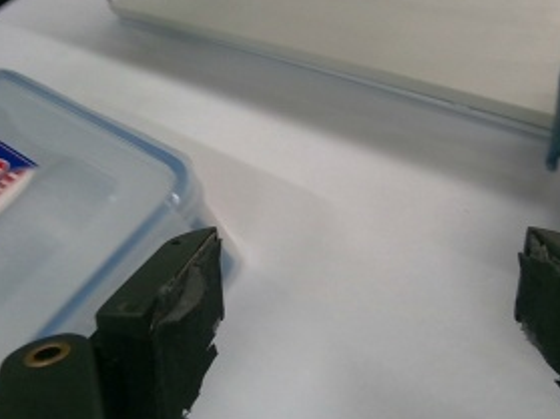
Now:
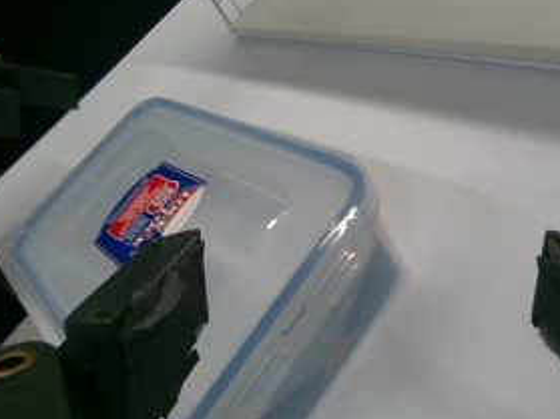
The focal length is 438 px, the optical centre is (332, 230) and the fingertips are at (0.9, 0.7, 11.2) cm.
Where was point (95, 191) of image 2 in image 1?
out of view
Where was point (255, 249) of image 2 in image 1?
[82, 229]
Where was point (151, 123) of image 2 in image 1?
out of view
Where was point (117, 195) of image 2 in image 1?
out of view
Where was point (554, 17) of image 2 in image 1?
[401, 46]
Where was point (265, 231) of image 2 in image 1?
[92, 215]
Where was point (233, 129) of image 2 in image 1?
[76, 114]
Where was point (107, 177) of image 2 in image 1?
out of view
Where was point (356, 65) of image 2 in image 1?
[231, 63]
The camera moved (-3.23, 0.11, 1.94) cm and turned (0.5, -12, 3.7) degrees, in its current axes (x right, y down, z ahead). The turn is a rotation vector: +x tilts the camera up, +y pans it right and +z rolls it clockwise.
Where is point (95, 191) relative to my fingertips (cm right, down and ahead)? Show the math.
Match in image 1: out of view, so can't triangulate
Estimated depth: about 23.3 cm
Right of the camera = (x - centre x) * depth / focal length = (95 - 332) * 23.3 / 438 = -12.6 cm
Down from the camera = (y - centre y) * depth / focal length = (191 - 230) * 23.3 / 438 = -2.1 cm
Offset = (right, down, depth) - fingertips = (-12.6, -2.1, 23.3) - (0.9, 0.7, 11.2) = (-13.5, -2.8, 12.1) cm
Is that point where the fingertips would close? no
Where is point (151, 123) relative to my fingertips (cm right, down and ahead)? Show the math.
Match in image 1: out of view, so can't triangulate
Estimated depth: about 24.5 cm
Right of the camera = (x - centre x) * depth / focal length = (151 - 332) * 24.5 / 438 = -10.1 cm
Down from the camera = (y - centre y) * depth / focal length = (123 - 230) * 24.5 / 438 = -6.0 cm
Offset = (right, down, depth) - fingertips = (-10.1, -6.0, 24.5) - (0.9, 0.7, 11.2) = (-11.0, -6.7, 13.3) cm
Is that point where the fingertips would close? no
